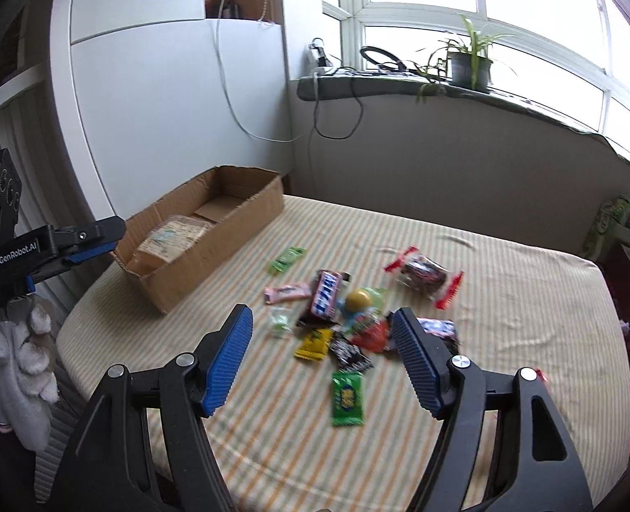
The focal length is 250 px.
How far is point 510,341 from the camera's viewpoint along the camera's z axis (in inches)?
7.87

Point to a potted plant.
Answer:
(469, 65)

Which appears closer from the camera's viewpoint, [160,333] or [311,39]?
[160,333]

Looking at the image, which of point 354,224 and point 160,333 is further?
point 354,224

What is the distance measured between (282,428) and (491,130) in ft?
2.50

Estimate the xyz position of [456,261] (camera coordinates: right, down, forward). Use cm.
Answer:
(18.5, 0.9, 29.6)

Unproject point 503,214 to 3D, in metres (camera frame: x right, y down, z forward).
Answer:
(0.579, -0.120, 0.618)

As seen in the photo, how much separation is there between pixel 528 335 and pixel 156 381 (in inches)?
12.73

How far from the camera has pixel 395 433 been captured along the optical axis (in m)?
0.16

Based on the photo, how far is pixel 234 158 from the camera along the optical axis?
59.0cm

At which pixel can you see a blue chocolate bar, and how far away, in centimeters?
[326, 298], 25.1 centimeters

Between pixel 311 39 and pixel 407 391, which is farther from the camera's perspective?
pixel 311 39

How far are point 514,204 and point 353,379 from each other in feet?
2.40

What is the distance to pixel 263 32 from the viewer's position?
491mm

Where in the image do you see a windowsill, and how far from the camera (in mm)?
(401, 85), 541 mm

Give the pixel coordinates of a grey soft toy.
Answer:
(22, 355)

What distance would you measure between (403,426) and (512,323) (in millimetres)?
170

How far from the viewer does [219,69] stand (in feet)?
1.43

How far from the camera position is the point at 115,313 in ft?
0.85

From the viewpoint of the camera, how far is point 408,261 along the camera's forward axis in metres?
0.28

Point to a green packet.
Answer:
(286, 258)

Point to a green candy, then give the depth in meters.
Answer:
(347,399), 0.183 meters

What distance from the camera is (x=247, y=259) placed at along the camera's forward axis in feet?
1.09
